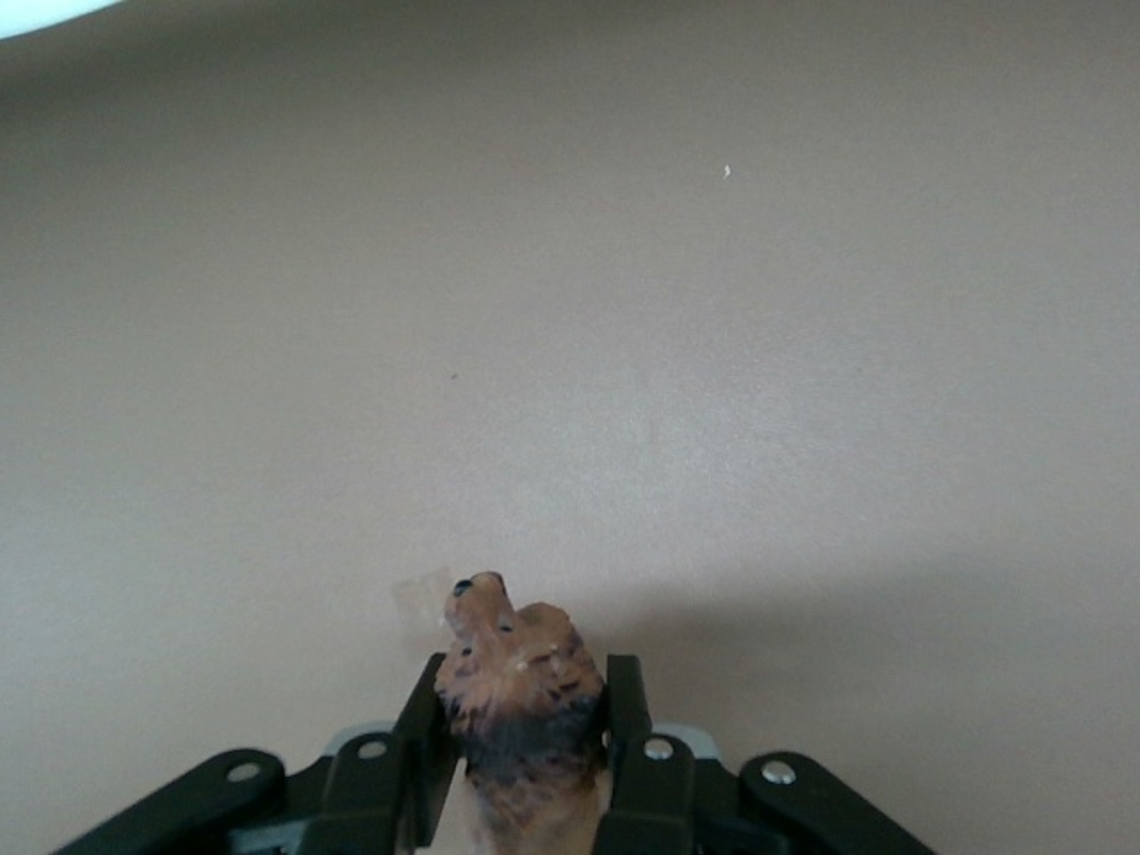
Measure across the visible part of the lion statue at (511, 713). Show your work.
Actual size ≈ 2.8 cm
Opposite edges: (446, 713), (595, 713)
Apparent size = 595 - 446 = 149 px
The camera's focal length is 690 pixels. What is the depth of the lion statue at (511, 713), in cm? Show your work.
Depth = focal length × actual size / apparent size = 690 × 2.8 / 149 = 13.0 cm
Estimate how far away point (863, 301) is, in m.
0.241
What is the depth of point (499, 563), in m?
0.244
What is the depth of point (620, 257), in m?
0.255
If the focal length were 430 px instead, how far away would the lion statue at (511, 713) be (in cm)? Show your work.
Depth = focal length × actual size / apparent size = 430 × 2.8 / 149 = 8.1 cm
